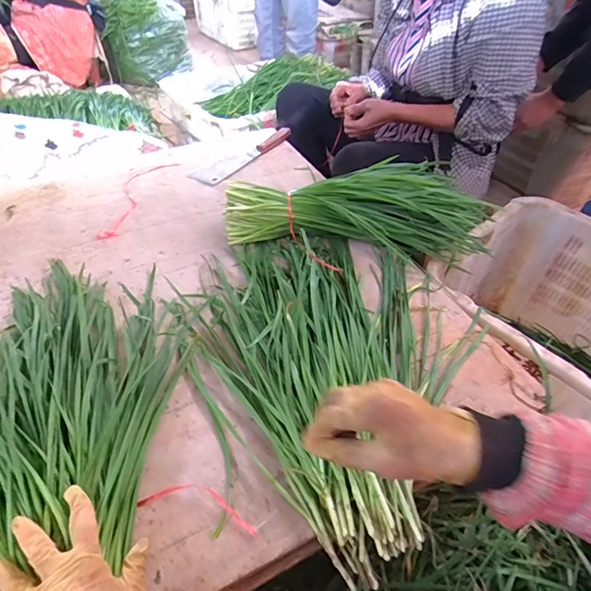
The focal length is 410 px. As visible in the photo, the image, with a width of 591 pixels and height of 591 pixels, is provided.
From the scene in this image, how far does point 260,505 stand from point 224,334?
244 millimetres

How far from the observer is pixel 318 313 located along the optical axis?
58.9 cm

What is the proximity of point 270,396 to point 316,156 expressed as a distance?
2.987ft

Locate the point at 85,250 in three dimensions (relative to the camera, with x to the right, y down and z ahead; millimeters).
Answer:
(-380, -81, 743)

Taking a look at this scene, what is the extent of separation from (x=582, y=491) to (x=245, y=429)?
0.34 m

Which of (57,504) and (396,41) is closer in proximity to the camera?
(57,504)

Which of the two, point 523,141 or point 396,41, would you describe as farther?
point 523,141

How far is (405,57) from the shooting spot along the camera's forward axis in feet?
3.33

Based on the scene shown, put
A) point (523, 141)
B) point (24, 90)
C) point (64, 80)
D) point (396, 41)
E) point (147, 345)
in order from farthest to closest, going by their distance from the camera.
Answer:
point (64, 80) → point (24, 90) → point (523, 141) → point (396, 41) → point (147, 345)

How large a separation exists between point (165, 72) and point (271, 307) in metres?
2.23

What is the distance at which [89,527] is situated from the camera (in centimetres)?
38.2

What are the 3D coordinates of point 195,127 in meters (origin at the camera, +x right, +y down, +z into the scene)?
(-0.320, -0.539, 1.312)

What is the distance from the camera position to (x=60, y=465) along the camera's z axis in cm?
43.6

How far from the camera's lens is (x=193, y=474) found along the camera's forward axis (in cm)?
46.3

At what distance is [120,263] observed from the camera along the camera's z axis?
722 mm

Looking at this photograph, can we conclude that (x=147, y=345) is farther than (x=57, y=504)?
Yes

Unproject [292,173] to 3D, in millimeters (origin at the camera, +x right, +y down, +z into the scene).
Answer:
(-6, -281, 942)

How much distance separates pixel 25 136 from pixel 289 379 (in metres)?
1.29

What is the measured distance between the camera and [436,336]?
612mm

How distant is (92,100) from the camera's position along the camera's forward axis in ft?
5.18

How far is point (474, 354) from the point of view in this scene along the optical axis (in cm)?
59.6

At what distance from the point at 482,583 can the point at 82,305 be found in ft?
2.13

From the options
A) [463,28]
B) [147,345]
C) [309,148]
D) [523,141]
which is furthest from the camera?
[523,141]
